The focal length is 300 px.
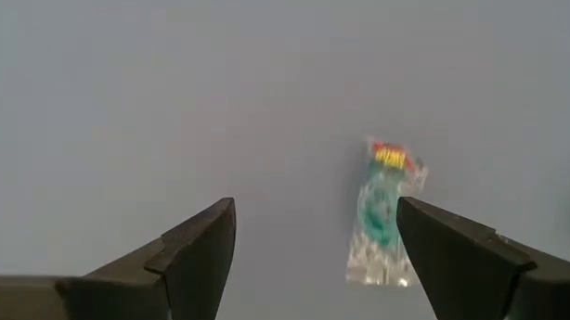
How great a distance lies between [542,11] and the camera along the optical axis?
177 mm

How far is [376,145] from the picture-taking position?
15.8 centimetres

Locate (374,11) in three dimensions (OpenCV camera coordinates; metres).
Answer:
(0.052, -0.086, 0.173)

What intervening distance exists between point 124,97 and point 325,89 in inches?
4.23

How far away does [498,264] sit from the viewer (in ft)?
0.199

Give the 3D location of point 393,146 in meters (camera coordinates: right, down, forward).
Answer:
(0.057, -0.007, 0.159)

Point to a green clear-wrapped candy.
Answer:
(382,211)

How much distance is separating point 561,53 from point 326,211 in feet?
0.549

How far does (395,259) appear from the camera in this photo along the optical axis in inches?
6.00

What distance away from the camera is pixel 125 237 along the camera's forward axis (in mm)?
149

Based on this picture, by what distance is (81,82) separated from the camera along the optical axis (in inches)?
6.32

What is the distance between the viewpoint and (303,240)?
0.499 ft

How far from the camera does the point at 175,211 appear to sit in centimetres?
15.2

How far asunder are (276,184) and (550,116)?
6.30 inches

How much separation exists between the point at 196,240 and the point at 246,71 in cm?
11.3
